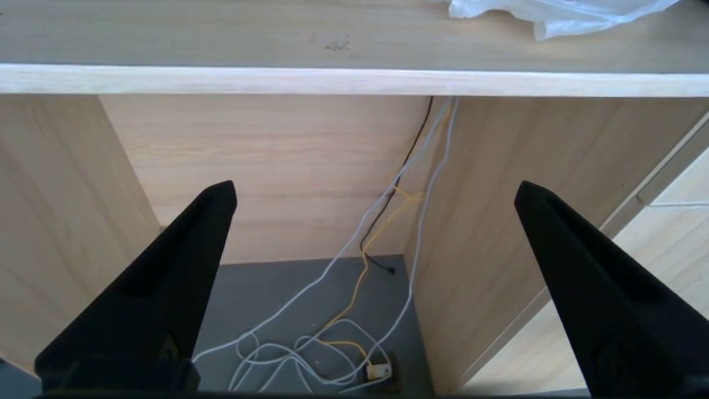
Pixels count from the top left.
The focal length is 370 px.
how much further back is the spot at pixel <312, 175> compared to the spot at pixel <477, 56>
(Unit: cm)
Behind the spot at pixel <477, 56>, at a greater camera distance, sits the spot at pixel <312, 175>, by 74 centimeters.

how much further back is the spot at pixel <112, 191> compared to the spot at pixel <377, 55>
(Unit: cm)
Behind the spot at pixel <377, 55>, at a greater camera distance, sits the spot at pixel <112, 191>, by 56 centimeters.

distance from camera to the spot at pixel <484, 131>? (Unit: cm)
The distance between the lens and the spot at pixel <484, 131> is 72 centimeters.

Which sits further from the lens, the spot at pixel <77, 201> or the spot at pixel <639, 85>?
Comparing how far the spot at pixel <639, 85> and the spot at pixel <77, 201> are from the camera, the farther is the spot at pixel <77, 201>.

